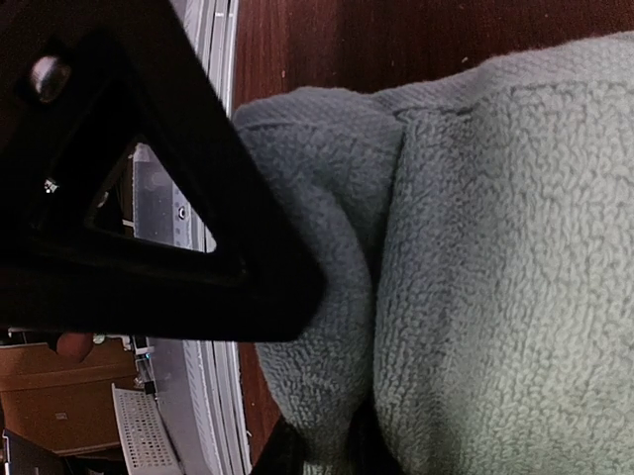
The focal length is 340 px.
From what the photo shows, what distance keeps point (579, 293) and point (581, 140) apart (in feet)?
0.076

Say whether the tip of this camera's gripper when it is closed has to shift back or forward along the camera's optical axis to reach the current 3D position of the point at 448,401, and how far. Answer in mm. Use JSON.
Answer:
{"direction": "back", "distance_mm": 34}

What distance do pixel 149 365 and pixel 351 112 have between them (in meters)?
0.773

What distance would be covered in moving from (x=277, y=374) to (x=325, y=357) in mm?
13

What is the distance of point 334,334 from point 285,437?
29mm

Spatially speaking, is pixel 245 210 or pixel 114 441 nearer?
pixel 245 210

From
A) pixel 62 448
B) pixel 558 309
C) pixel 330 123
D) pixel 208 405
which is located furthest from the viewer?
pixel 62 448

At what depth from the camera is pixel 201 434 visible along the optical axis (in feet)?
0.955

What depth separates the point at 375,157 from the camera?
0.216 ft

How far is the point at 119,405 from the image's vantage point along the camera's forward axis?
0.598 m

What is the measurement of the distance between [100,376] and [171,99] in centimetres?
266.0

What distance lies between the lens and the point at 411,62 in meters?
0.078

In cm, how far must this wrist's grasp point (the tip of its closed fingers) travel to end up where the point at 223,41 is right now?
21.0

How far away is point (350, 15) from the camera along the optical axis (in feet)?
0.307

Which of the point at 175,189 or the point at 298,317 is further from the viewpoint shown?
the point at 175,189

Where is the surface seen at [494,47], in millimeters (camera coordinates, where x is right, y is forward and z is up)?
(38, 59, 41)

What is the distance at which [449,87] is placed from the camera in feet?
0.202

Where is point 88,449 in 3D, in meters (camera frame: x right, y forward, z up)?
(-1.738, 1.723, -1.599)

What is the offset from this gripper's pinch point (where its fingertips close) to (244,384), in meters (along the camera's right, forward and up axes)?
(-0.048, 0.093, -0.035)

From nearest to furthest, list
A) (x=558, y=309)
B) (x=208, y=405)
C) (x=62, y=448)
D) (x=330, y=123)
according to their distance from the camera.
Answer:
(x=558, y=309)
(x=330, y=123)
(x=208, y=405)
(x=62, y=448)

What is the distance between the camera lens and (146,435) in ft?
1.790

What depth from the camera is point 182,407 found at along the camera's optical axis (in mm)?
369

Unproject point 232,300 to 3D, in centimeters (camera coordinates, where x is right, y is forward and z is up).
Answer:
(-1.7, 6.1, -1.2)

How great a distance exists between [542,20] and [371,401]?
95 mm

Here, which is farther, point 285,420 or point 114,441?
point 114,441

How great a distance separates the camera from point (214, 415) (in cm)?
24.5

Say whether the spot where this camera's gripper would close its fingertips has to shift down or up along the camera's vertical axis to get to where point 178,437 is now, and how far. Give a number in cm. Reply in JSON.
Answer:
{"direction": "down", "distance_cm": 29.8}
